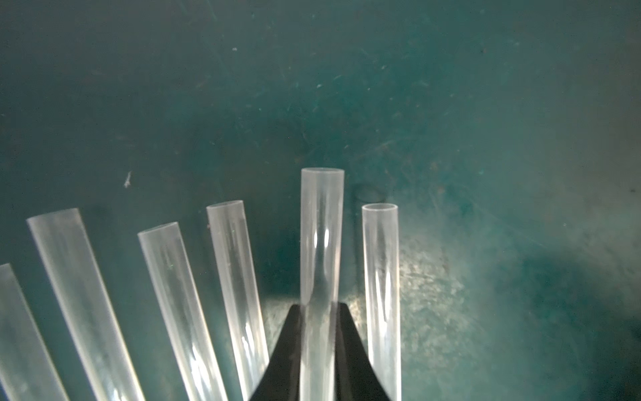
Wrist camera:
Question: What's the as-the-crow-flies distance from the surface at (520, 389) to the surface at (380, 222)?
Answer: It's about 11.1 cm.

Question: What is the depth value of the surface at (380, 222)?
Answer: 10.4 cm from the camera.

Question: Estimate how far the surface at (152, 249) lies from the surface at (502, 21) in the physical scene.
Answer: I get 18.3 cm.

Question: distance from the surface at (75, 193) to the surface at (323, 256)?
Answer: Roughly 11.7 cm.

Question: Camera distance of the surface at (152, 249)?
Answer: I'd estimate 10.5 cm.

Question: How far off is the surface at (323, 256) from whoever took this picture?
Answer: Roughly 10.4 cm from the viewpoint.

